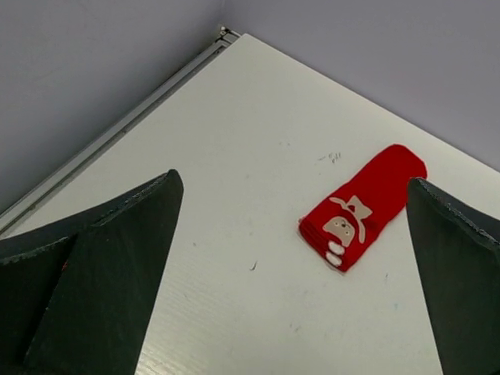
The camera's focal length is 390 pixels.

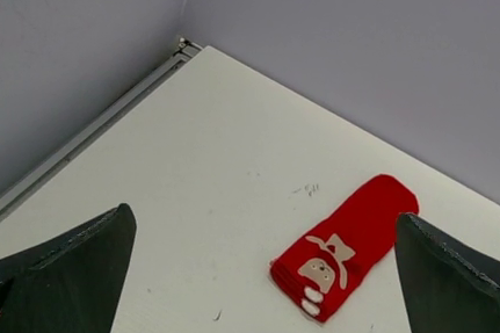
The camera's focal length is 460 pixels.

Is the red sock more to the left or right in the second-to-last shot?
right
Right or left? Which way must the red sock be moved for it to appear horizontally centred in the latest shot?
left
